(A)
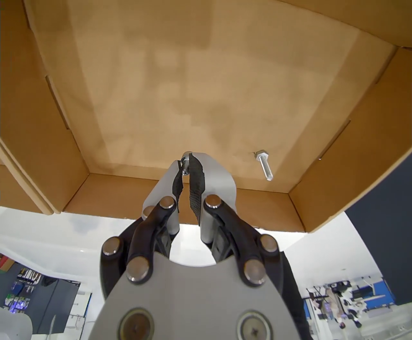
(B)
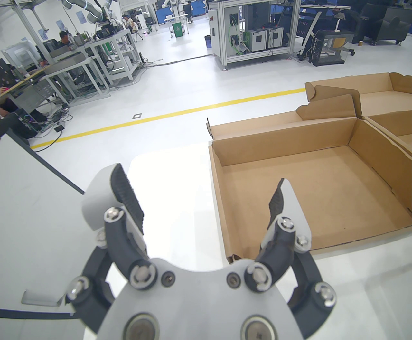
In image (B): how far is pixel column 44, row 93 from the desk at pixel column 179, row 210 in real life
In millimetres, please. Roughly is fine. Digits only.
4239
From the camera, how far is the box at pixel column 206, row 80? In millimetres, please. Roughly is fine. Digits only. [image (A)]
135
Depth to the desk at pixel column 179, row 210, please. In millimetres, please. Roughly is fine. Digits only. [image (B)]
316
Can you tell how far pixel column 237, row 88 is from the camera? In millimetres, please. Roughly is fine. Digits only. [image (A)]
138
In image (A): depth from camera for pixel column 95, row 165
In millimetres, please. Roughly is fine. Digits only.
207
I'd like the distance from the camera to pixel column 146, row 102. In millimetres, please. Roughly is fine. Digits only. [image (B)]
2425
